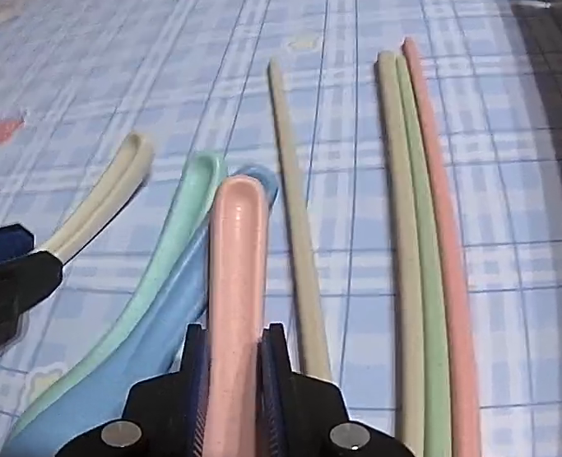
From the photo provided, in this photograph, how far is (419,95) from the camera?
0.616 feet

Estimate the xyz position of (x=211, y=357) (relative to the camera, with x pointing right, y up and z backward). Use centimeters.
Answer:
(-1.8, -3.4, -12.9)

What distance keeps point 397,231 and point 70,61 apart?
24.4 cm

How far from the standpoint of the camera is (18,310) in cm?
15.4

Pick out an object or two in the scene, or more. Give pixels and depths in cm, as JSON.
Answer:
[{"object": "pink spoon", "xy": [237, 237], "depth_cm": 14.5}, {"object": "cream spoon", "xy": [112, 204], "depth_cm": 19.0}, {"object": "single cream chopstick", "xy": [297, 196], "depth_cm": 17.5}]

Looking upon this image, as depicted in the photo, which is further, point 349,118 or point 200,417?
point 349,118

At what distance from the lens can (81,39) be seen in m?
0.31

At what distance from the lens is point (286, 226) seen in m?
0.17

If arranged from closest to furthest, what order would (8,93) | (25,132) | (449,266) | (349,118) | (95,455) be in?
1. (95,455)
2. (449,266)
3. (349,118)
4. (25,132)
5. (8,93)

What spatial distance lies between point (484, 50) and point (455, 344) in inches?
5.62

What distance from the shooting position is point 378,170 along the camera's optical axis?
176 millimetres

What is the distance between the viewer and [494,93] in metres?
0.19

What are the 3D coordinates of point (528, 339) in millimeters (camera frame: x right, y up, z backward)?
(68, -31, -125)

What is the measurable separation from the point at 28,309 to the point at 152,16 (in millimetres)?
221

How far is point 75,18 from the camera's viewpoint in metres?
0.34

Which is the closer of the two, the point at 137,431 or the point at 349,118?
the point at 137,431

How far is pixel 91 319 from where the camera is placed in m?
0.16

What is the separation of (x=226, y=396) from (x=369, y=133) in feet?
0.37
